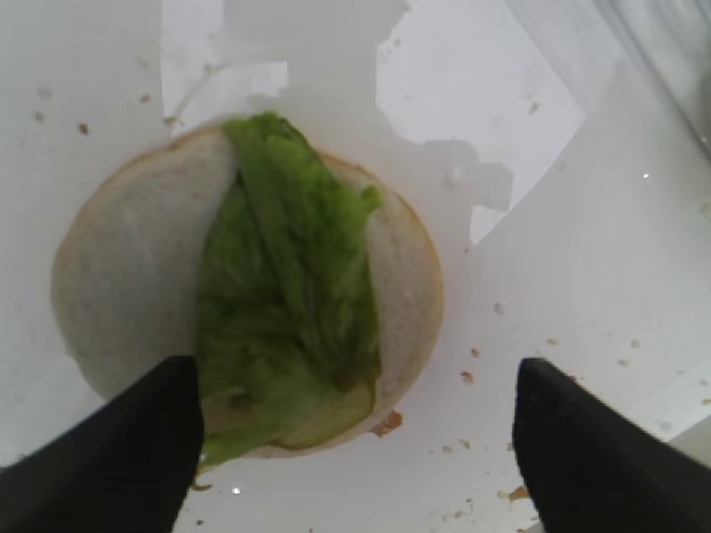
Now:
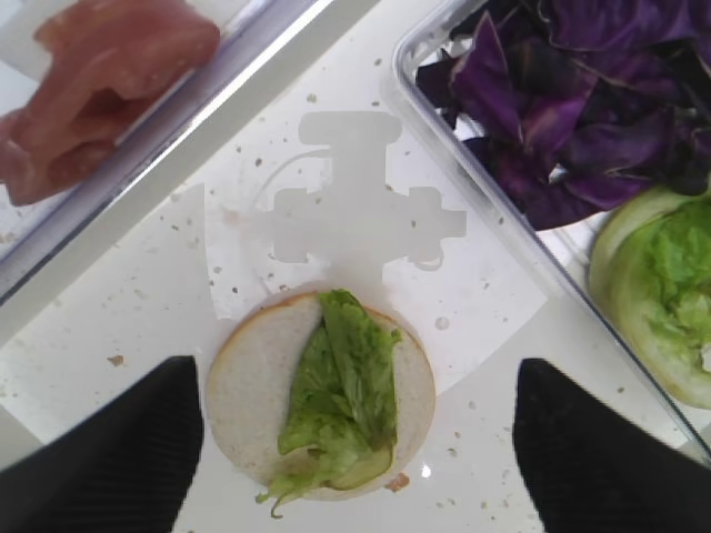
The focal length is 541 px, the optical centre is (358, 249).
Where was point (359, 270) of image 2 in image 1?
[306, 84]
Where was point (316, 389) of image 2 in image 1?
[236, 296]
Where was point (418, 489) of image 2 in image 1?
[414, 429]
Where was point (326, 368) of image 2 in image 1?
[251, 260]
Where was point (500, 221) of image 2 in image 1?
out of view
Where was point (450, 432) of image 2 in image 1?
[464, 349]
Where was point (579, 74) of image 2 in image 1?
out of view
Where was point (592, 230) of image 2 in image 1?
out of view
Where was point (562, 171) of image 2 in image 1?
out of view
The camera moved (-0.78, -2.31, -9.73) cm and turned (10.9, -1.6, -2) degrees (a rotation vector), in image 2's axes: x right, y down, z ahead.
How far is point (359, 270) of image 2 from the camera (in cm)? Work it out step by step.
In image 1: (306, 84)
Lens distortion: small
With the camera's turn undone = (306, 84) rotated by (-10.9, 1.6, 2) degrees = (327, 190)
Shift in y = 190 − 270 = -80 px
Pixels from centre = 190 − 249 = -59 px
Depth = (focal length × move down − pixels from centre × move ahead) / shift = (541 × (-2.31) − (-59) × (-9.73)) / (-80) = (-1249.71 − 574.07) / (-80) = -1823.78 / (-80) = 22.8 cm
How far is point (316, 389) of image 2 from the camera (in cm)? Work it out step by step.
In image 1: (236, 296)
Lens distortion: small
With the camera's turn undone = (236, 296) rotated by (-10.9, 1.6, 2) degrees = (244, 398)
Shift in x = 244 − 316 = -72 px
Pixels from centre = 244 − 358 = -114 px
Depth = (focal length × move right − pixels from centre × move ahead) / shift = (541 × (-0.78) − (-114) × (-9.73)) / (-72) = (-421.98 − 1109.22) / (-72) = -1531.2 / (-72) = 21.3 cm
